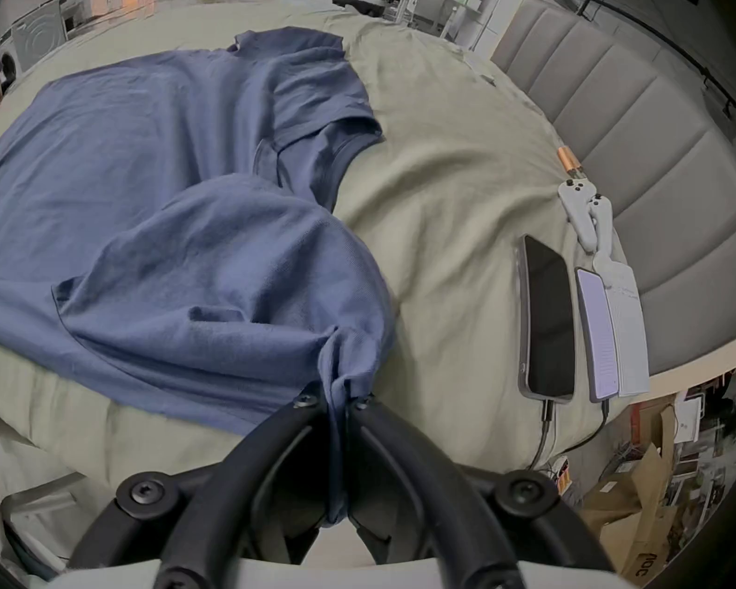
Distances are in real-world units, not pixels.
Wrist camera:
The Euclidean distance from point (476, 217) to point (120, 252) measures 11.8in.
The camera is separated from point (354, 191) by 8.0in.
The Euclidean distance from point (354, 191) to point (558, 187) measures 14.6in.
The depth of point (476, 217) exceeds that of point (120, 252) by 4.7in.
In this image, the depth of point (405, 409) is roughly 6.3in.
